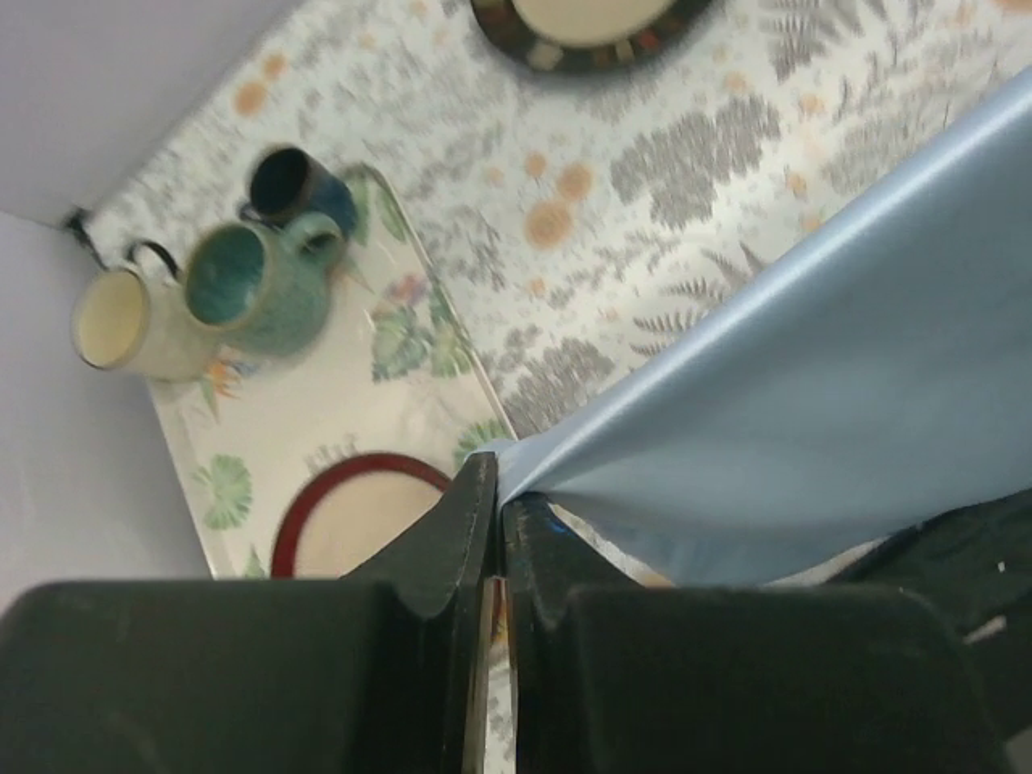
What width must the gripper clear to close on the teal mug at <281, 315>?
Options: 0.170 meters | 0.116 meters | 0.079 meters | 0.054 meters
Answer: 0.116 meters
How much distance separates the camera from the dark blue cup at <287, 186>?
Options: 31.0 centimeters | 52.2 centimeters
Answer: 52.2 centimeters
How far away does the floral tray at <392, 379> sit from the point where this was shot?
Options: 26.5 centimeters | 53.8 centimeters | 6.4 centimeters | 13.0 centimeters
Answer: 53.8 centimeters
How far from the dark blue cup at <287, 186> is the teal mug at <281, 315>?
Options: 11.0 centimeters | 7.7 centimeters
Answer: 11.0 centimeters
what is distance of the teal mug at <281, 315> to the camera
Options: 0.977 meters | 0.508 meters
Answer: 0.508 meters
